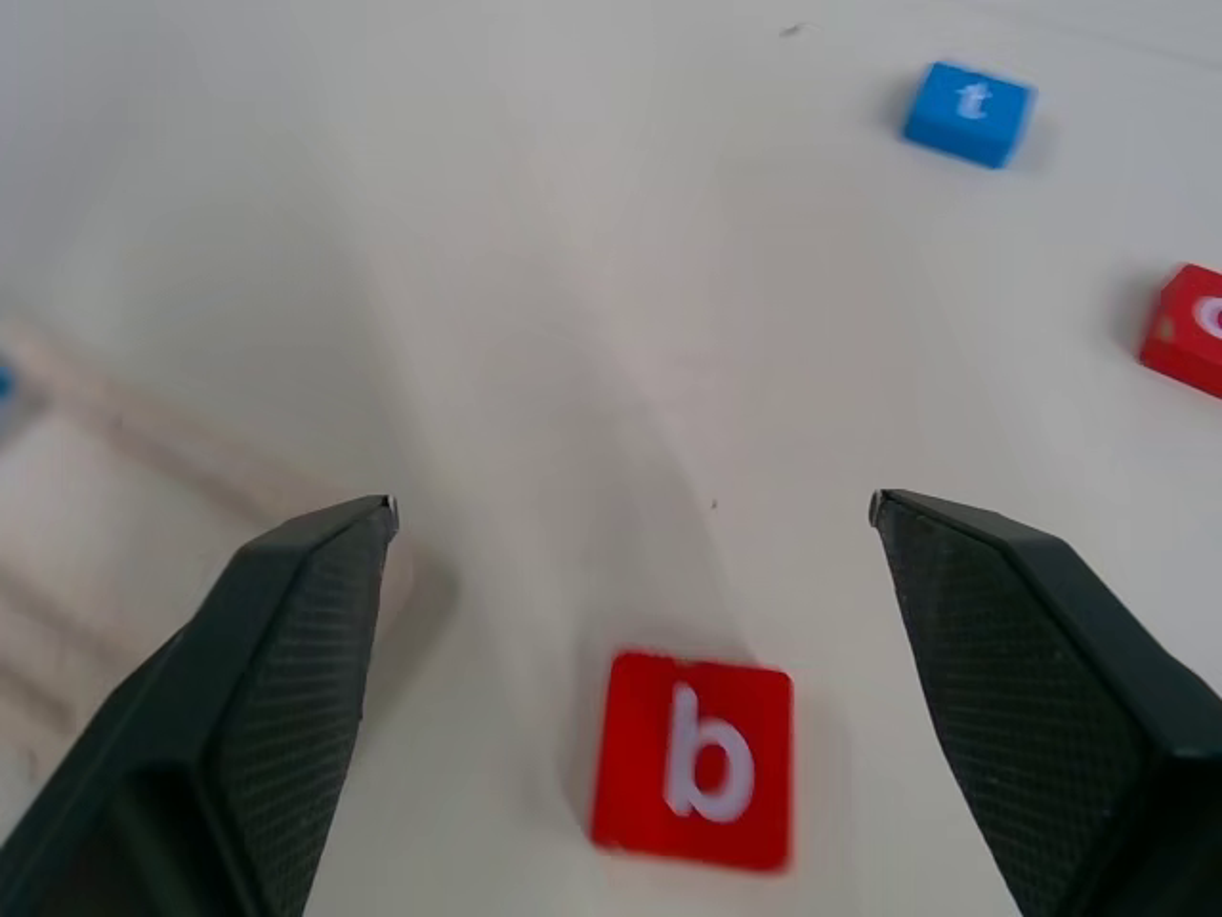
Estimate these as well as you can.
Judging by the image, how wide do you think the blue tile at (972, 111) is?
=> 1.2 in
How far are the loose red tile at (697, 757) and the blue tile at (972, 111) from each other?
=> 7.3 in
What's the distance to the loose red tile at (697, 757) from the camera position?
=> 4.9 in
distance camera the blue tile at (972, 111)
=> 8.1 in
